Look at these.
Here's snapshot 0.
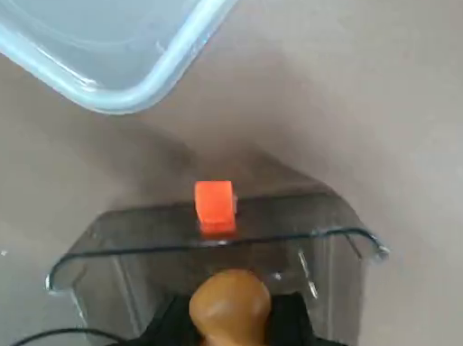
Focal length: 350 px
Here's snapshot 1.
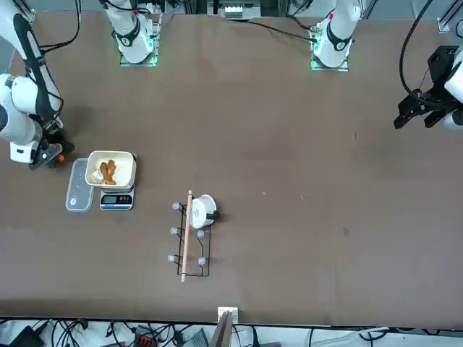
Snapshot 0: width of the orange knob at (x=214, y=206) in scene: 1.6 cm
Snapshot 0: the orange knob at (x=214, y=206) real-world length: 2.3 cm
